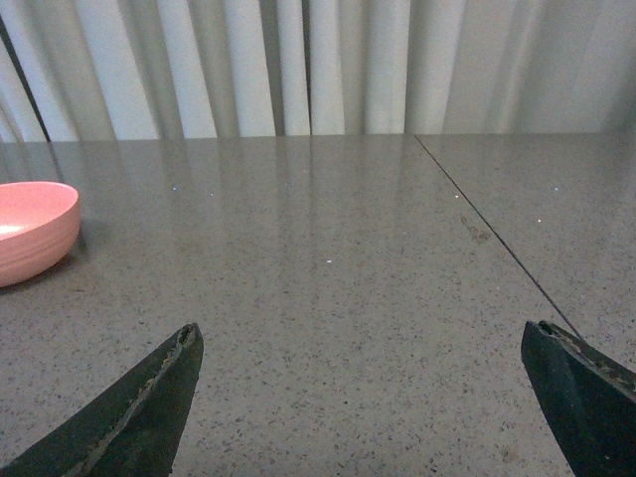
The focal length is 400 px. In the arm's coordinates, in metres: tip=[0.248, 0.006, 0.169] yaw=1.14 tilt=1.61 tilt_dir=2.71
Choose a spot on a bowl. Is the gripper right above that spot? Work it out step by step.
Bowl: pixel (30, 232)
Going straight down, the gripper lands: below the picture
Offset right in the picture ≈ -0.224 m
Offset up in the picture ≈ 0.180 m
Picture right, in the arm's axes = (cos(yaw), sin(yaw)) = (cos(1.14), sin(1.14)) = (0.418, 0.909)
Picture up, in the arm's axes = (-sin(yaw), cos(yaw)) = (-0.909, 0.418)
Move = offset right * picture right + offset up * picture up = -0.224 * (0.418, 0.909) + 0.180 * (-0.909, 0.418) = (-0.257, -0.128) m
Goal = tip + move = (0.248, 0.006) + (-0.257, -0.128) = (-0.009, -0.122) m
Length of the move = sqrt((-0.257)^2 + (-0.128)^2) = 0.287 m
Lined up (within 0.02 m)? 0.287 >= 0.02, so no
